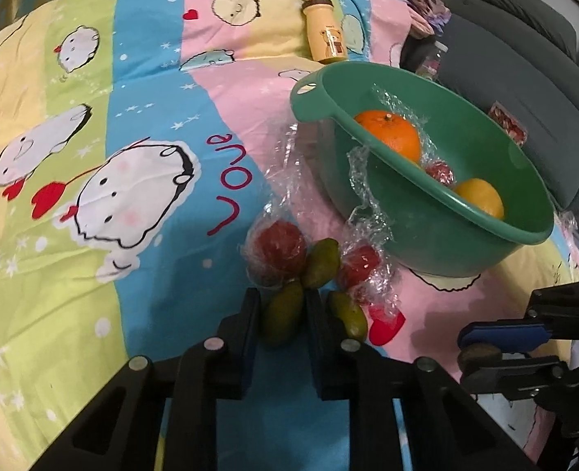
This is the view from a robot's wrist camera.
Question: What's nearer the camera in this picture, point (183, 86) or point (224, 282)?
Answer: Closer: point (224, 282)

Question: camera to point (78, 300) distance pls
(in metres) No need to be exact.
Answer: 0.10 m, roughly.

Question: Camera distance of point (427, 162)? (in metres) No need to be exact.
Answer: It's 0.19 m away.

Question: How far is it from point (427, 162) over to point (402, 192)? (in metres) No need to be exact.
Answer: My estimate is 0.13 m.

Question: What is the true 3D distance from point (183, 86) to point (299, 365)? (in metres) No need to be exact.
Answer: I'd say 0.33 m.

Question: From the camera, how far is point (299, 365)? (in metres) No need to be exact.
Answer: 0.11 m from the camera.

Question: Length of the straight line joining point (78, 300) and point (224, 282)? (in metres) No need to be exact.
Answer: Roughly 0.09 m in a straight line.

